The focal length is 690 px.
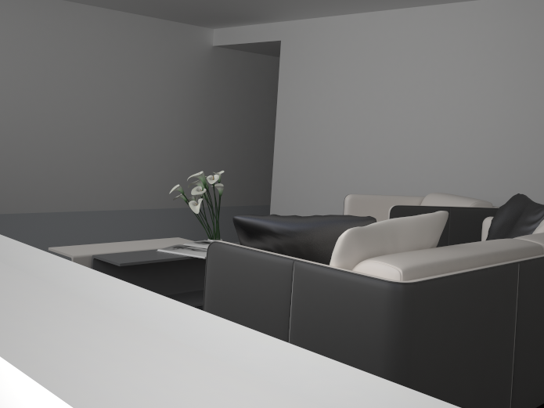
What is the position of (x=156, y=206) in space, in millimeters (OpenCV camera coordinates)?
(-1521, 22, 9227)

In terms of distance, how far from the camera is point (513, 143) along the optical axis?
6235 millimetres

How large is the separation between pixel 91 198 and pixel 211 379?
27.7ft

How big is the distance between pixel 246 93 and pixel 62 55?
9.40ft

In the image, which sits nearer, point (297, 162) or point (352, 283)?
point (352, 283)

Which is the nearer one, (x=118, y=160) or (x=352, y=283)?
(x=352, y=283)

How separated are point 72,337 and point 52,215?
7839 millimetres

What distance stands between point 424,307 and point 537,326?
0.86 m

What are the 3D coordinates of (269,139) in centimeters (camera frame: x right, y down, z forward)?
(-4, -99, 1044)

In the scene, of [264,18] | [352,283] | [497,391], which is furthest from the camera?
[264,18]

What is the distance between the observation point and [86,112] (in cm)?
837

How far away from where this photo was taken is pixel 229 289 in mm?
2610

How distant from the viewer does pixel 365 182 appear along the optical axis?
7.55 metres

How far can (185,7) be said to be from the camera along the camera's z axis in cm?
792

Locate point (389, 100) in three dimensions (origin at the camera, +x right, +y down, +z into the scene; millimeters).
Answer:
(1256, -1103, 7267)

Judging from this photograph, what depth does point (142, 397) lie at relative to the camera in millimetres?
396

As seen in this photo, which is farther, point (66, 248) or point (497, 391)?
point (66, 248)

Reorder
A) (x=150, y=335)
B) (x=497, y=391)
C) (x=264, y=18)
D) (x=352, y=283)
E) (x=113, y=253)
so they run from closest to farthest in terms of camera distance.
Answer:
(x=150, y=335)
(x=352, y=283)
(x=497, y=391)
(x=113, y=253)
(x=264, y=18)

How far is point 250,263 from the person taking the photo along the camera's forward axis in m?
2.53

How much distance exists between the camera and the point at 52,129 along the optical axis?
8120 millimetres

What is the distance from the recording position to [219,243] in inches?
105

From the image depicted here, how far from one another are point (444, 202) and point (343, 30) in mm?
3280

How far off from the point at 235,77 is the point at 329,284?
25.9ft
